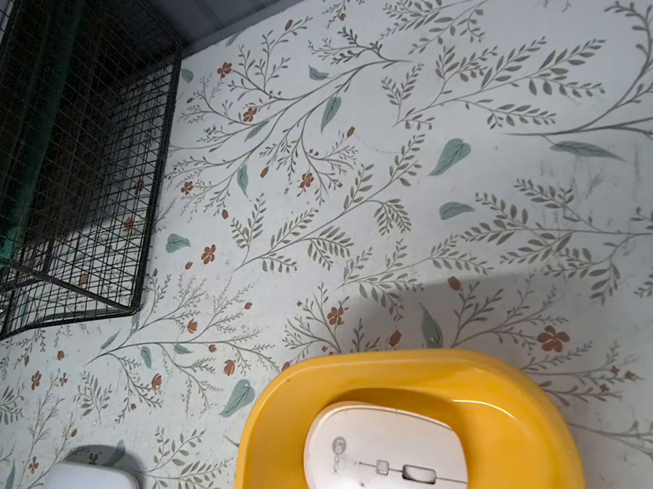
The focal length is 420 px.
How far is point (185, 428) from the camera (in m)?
0.330
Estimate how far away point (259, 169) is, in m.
0.373
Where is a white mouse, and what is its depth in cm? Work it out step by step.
Location: (386, 466)
Edge pixels: (305, 447), (467, 488)
Size in pixels = sqrt((467 - 305)^2 + (488 - 447)^2) = 167 px
True size: about 9.1 cm
Distance = focal length * true size / size in pixels = 420 * 9.1 / 167 = 22.9 cm
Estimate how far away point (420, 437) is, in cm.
22.6
